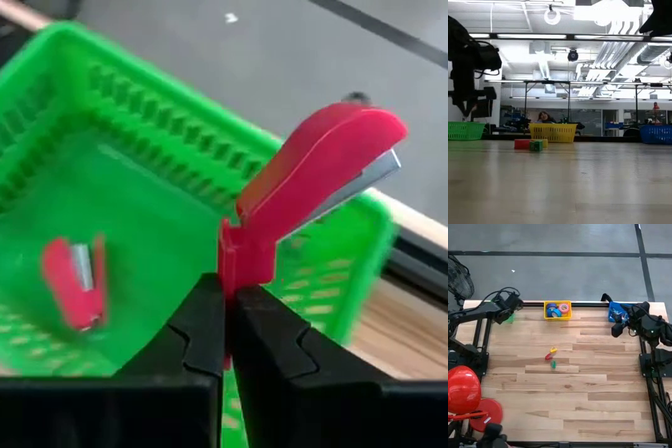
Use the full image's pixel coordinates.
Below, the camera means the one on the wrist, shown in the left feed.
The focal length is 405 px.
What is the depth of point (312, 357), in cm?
6.3
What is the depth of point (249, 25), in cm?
112.7
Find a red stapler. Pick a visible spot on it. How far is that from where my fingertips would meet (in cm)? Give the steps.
Where the fingertips would meet: pixel (221, 298), depth ≈ 11.0 cm
Red stapler: pixel (319, 162), depth ≈ 8.1 cm
Forward = object depth − fingertip depth = 8.1 − 11.0 = -2.9 cm
Right of the fingertips ≈ 1.7 cm
Down from the fingertips ≈ -3.2 cm
Total distance = √(forward² + right² + down²) = √((-2.9)² + 1.7² + (-3.2)²) = 4.6 cm
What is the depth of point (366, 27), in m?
1.19
